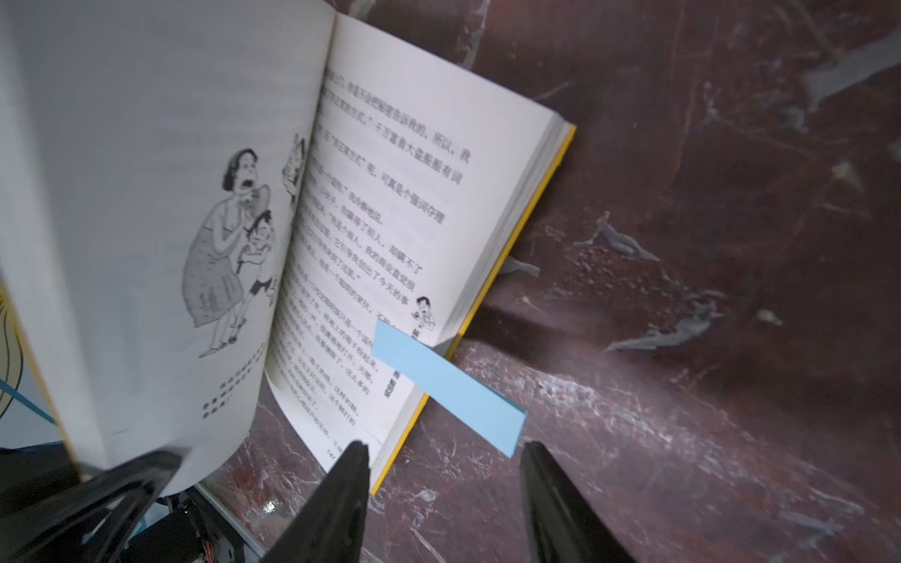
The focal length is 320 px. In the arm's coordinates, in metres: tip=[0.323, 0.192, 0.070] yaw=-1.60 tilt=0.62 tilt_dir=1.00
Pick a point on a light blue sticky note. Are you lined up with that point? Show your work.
Light blue sticky note: at (473, 401)
Where the gripper would land if lowered vertically: (486, 408)
Error right in the picture ≈ -0.005 m
Error up in the picture ≈ 0.001 m
Picture right, in the arm's axes = (cos(yaw), sin(yaw)) = (cos(-1.60), sin(-1.60)) = (-0.029, -1.000)
Picture up, in the arm's axes = (-sin(yaw), cos(yaw)) = (1.000, -0.029)
Move = error right × picture right + error up × picture up = -0.005 × (-0.029, -1.000) + 0.001 × (1.000, -0.029) = (0.001, 0.005) m
Goal = tip + move = (0.323, 0.192) + (0.001, 0.005) = (0.324, 0.197) m
Distance to move = √(0.001² + 0.005²) = 0.005 m
Lined up (within 0.02 m)? 0.005 < 0.02, so yes
